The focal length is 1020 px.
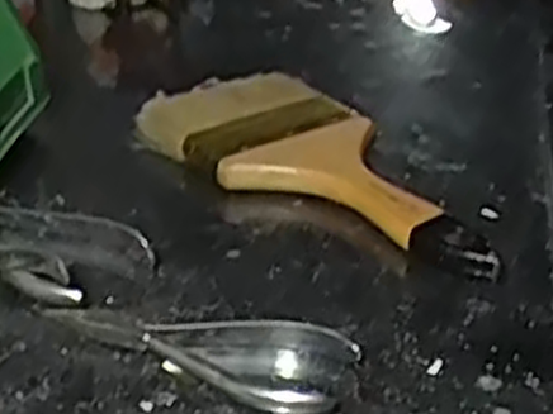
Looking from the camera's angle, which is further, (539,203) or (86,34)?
(86,34)

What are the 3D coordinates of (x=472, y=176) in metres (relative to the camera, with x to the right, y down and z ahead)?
(0.105, -0.016, 0.541)

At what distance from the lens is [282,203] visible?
1.675 ft

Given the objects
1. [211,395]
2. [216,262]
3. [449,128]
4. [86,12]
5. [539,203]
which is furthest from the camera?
[86,12]

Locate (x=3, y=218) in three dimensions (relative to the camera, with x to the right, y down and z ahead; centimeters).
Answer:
(-12.7, 0.6, 47.7)

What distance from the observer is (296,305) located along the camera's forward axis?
43.0 centimetres

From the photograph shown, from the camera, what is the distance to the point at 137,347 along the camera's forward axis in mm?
395

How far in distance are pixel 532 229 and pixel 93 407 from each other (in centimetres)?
23.4

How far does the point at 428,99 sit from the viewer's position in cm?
62.2

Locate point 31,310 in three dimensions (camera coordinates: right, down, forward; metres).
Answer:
(-0.101, 0.043, 0.421)

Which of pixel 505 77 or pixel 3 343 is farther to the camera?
pixel 505 77

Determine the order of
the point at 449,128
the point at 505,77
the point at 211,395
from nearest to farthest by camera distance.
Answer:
the point at 211,395, the point at 449,128, the point at 505,77

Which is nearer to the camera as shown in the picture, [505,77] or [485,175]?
[485,175]

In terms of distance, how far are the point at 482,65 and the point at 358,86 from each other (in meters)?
0.092

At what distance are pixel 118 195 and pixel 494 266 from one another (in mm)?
201

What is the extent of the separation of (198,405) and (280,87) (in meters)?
0.269

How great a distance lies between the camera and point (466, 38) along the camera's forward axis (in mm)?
754

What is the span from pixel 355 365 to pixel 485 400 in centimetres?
5.0

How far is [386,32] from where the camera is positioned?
30.03 inches

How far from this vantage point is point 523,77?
66.5 centimetres

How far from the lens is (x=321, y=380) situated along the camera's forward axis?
383 millimetres

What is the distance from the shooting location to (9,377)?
0.379 m

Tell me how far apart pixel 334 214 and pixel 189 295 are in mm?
104
